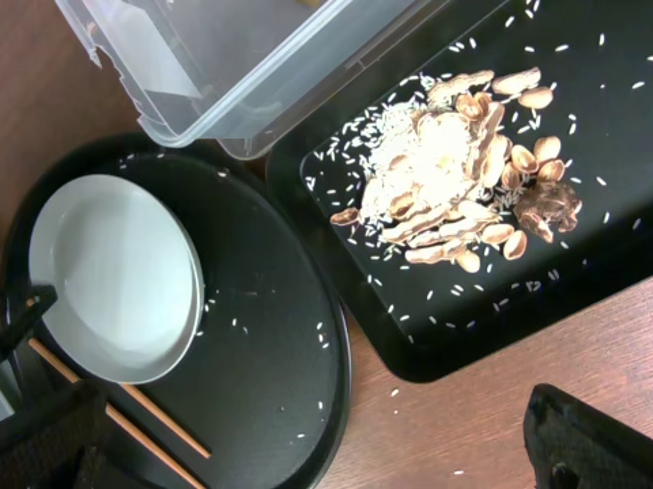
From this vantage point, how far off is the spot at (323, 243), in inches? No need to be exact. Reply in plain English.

The distance between the lens and the spot at (323, 243) is 13 in.

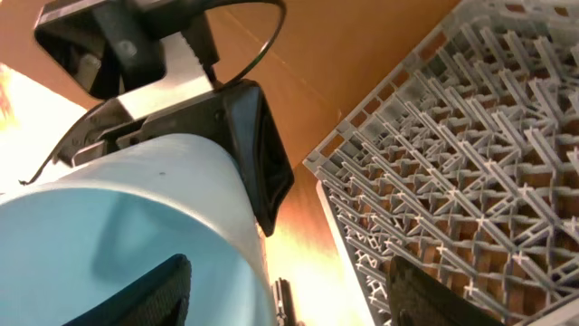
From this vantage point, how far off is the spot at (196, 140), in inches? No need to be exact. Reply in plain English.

The distance between the lens and the spot at (196, 140) is 6 in.

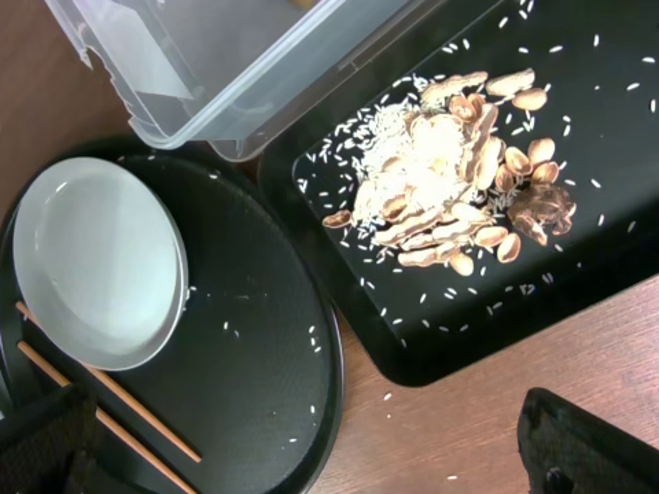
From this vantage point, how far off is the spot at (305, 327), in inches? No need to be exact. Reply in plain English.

The distance between the lens and the spot at (305, 327) is 14 in.

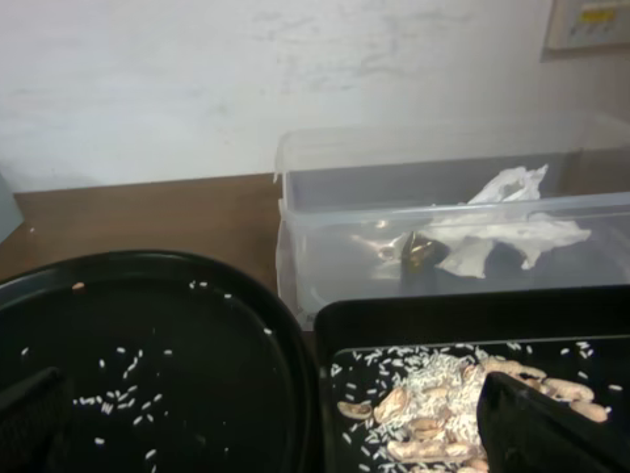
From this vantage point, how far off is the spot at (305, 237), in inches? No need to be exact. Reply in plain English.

The distance between the lens and the spot at (305, 237) is 12 in.

